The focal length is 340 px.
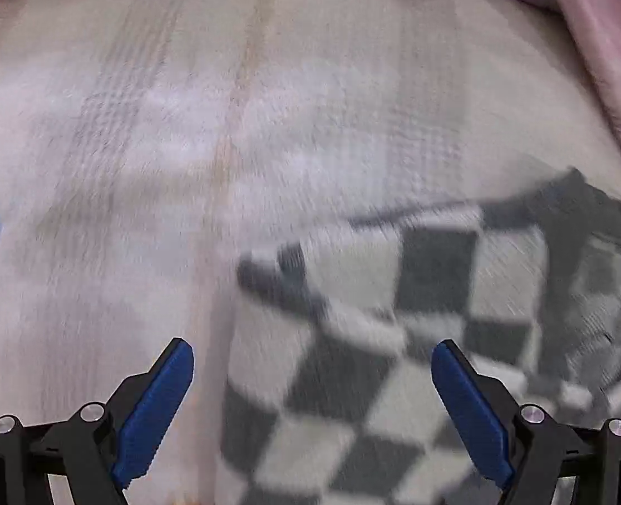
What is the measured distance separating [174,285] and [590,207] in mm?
294

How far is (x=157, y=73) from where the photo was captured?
7.46 inches

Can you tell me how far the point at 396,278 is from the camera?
0.179m

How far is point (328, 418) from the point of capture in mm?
170

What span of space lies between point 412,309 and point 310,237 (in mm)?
67

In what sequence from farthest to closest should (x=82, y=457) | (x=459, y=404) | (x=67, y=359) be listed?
(x=67, y=359)
(x=459, y=404)
(x=82, y=457)

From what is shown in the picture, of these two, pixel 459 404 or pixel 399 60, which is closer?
pixel 459 404

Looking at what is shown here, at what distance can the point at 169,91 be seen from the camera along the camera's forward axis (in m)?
0.189

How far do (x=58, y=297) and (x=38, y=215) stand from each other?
5.9 centimetres

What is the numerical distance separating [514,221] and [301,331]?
135mm

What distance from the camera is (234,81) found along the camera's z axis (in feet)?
0.630

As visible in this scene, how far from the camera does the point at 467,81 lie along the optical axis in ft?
0.659

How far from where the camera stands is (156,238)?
18.0cm

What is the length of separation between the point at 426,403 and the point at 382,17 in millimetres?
257

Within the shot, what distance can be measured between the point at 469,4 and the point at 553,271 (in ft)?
0.718

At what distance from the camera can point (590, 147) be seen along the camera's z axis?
8.19 inches

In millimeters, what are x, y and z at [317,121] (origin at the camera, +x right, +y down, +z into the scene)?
(4, -78, 194)

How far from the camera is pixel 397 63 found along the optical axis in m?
0.198

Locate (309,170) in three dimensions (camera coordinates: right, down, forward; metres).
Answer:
(-0.001, -0.047, 0.191)

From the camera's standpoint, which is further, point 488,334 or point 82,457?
point 488,334

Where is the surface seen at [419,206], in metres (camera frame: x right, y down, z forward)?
(0.065, -0.027, 0.193)

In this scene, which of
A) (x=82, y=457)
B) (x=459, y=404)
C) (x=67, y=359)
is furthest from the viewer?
(x=67, y=359)
